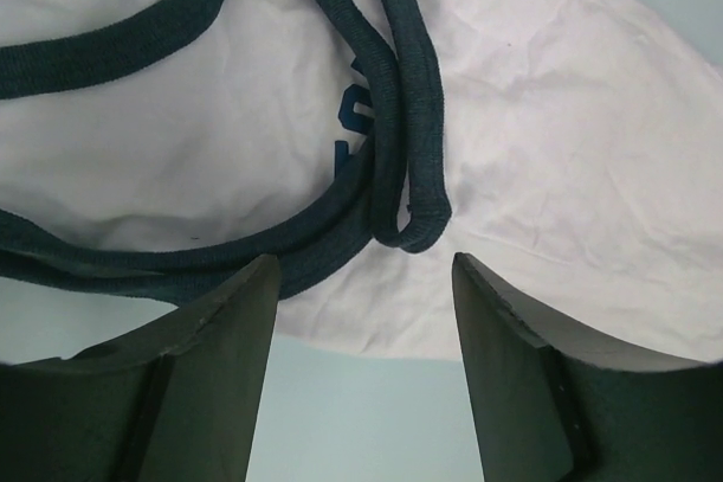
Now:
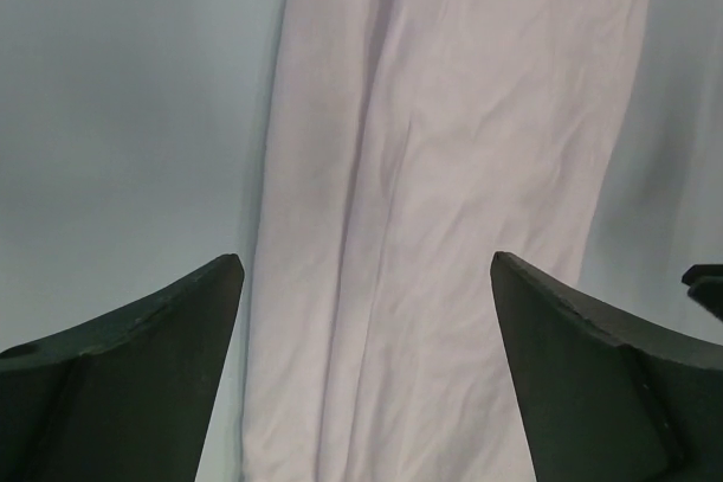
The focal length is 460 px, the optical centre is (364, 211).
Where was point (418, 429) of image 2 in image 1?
hidden
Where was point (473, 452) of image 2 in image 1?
hidden
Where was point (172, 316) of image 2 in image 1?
on the gripper
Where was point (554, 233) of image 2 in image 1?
[698, 196]
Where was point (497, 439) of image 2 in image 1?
hidden
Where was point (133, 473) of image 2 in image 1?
on the gripper
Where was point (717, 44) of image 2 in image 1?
out of view
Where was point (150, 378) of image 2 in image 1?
on the gripper
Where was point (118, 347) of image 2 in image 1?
on the gripper
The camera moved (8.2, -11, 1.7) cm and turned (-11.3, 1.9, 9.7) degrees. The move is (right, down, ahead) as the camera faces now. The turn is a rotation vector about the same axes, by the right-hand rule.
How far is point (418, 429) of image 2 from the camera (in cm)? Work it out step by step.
Same point in image 1: hidden, so can't triangulate
Depth by eye ≈ 24.0 cm
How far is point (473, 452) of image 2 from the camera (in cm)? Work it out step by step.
Same point in image 1: hidden, so can't triangulate
Depth by eye ≈ 26.2 cm
